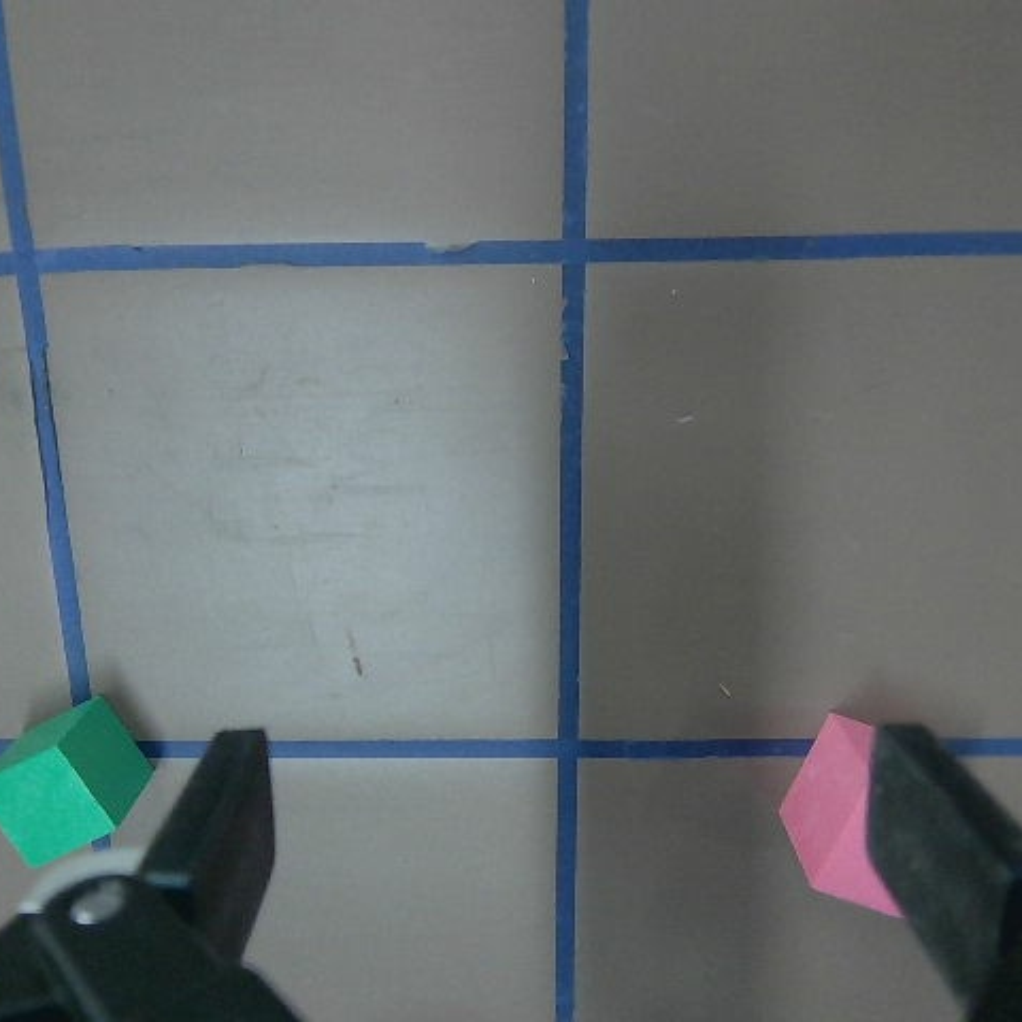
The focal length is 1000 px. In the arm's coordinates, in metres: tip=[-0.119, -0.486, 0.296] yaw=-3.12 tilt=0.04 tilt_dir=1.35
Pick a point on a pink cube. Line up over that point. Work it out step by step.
Pink cube: pixel (827, 799)
Going straight down, the gripper lands at: (543, 432)
Gap right in the image ~ 0.126 m
Gap up in the image ~ -0.164 m
Image right, in the arm's axes = (cos(yaw), sin(yaw)) = (cos(-3.12), sin(-3.12)) = (-1.000, -0.022)
Image up, in the arm's axes = (-sin(yaw), cos(yaw)) = (0.022, -1.000)
Move = gap right * image right + gap up * image up = 0.126 * (-1.000, -0.022) + (-0.164) * (0.022, -1.000) = (-0.130, 0.161) m
New position = tip + move = (-0.119, -0.486) + (-0.130, 0.161) = (-0.249, -0.325) m
Length of the move = sqrt((-0.130)**2 + 0.161**2) = 0.207 m
Lined up before the move (within 0.02 m)? 0.207 >= 0.02, so no
